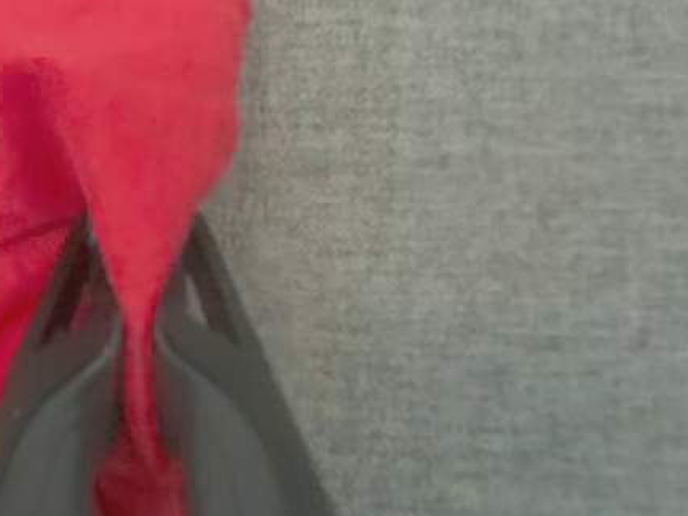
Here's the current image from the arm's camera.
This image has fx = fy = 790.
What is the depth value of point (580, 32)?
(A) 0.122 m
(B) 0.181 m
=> (A) 0.122 m
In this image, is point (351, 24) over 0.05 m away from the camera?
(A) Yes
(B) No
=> (A) Yes
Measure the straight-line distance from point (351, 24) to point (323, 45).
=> 0.005 m.
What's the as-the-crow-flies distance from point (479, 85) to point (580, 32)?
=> 0.016 m.
